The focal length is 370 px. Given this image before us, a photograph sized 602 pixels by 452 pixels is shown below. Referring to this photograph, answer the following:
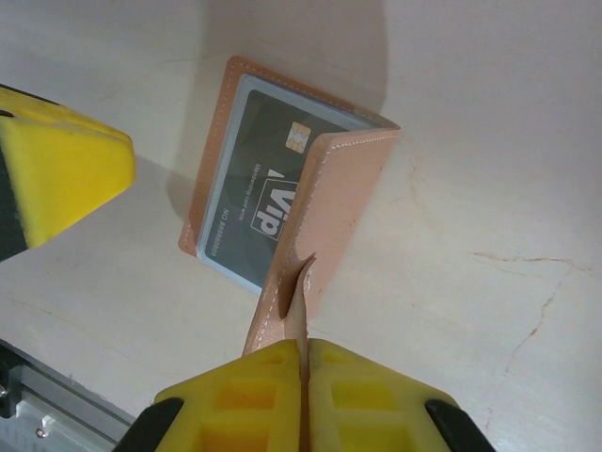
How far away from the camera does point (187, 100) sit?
7.08 inches

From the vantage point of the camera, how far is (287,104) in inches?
6.13

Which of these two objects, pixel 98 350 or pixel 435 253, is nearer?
pixel 435 253

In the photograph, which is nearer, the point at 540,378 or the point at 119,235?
the point at 540,378

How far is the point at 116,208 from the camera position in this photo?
0.709 feet

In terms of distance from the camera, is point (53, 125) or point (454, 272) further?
point (454, 272)

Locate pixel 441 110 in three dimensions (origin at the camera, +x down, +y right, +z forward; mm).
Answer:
(-46, 56, 146)

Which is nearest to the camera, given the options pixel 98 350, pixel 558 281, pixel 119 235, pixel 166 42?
pixel 558 281

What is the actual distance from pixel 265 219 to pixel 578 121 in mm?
128

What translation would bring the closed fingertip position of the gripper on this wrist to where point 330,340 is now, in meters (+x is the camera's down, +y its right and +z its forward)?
(0.027, 0.015, 0.102)

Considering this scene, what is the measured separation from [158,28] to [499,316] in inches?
8.10

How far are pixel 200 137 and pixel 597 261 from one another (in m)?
0.18

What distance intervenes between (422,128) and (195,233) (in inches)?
4.99

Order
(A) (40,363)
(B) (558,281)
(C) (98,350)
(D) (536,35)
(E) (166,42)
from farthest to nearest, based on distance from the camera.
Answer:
1. (A) (40,363)
2. (C) (98,350)
3. (E) (166,42)
4. (B) (558,281)
5. (D) (536,35)

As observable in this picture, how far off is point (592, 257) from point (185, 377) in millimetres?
231

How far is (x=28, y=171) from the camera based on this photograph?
0.09m

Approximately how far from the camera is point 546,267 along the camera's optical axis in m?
0.15

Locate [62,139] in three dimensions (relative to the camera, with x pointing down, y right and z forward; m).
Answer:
(-0.023, -0.063, 0.098)

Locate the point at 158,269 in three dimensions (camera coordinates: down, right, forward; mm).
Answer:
(26, -84, 220)

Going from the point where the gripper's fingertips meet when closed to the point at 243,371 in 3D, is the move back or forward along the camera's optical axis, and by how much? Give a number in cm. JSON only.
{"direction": "back", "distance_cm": 2.1}

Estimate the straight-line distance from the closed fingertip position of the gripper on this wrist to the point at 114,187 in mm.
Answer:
80

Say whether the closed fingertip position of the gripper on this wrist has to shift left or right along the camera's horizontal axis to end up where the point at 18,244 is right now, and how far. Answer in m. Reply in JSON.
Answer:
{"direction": "left", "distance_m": 0.076}

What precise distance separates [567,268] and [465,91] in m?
0.08

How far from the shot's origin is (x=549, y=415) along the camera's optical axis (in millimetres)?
170

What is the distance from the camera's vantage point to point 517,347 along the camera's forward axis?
0.541ft

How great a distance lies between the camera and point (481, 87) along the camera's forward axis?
0.14 metres

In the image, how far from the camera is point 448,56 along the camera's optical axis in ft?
0.46
